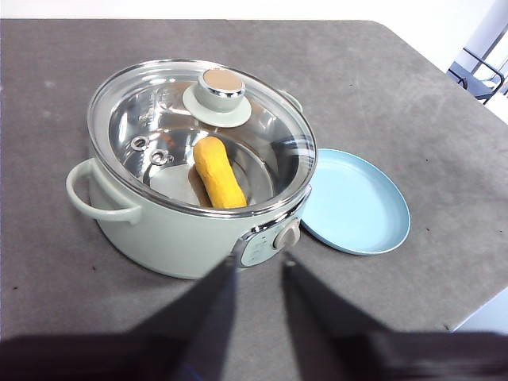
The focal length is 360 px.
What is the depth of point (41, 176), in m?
0.449
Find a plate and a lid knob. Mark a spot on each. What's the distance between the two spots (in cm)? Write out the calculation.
Plate: at (357, 210), depth ≈ 55.1 cm
Lid knob: at (216, 101), depth ≈ 34.1 cm
Difference across the image ≈ 22.3 cm
Depth difference = 55.1 - 34.1 = 21.0 cm
Total distance = √(difference across the image² + depth difference²) = √(22.3² + 21.0²) = 30.6 cm
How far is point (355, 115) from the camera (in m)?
0.740
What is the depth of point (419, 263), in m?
0.519
